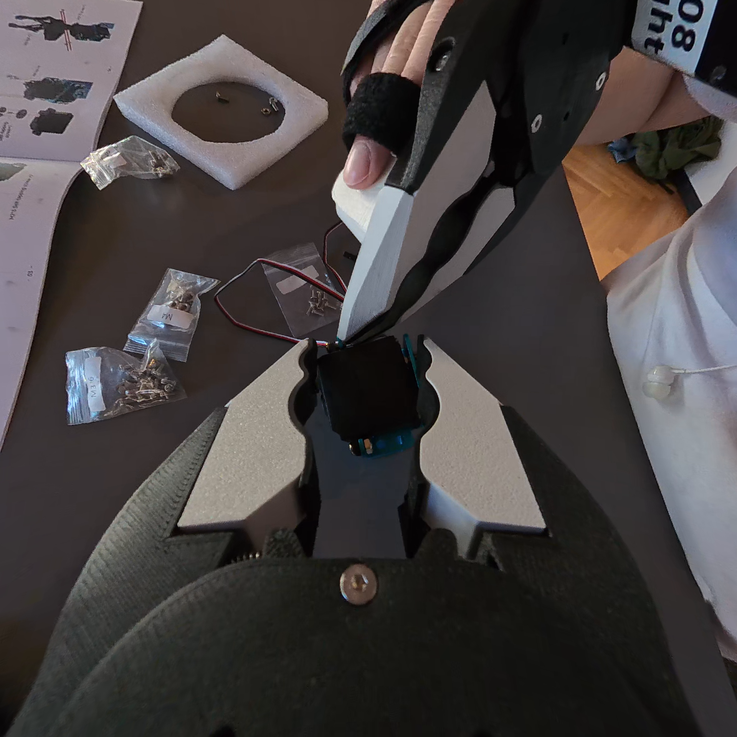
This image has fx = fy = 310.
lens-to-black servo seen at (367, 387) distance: 0.14 metres
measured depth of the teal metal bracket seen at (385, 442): 0.14 metres
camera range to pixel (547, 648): 0.04 metres
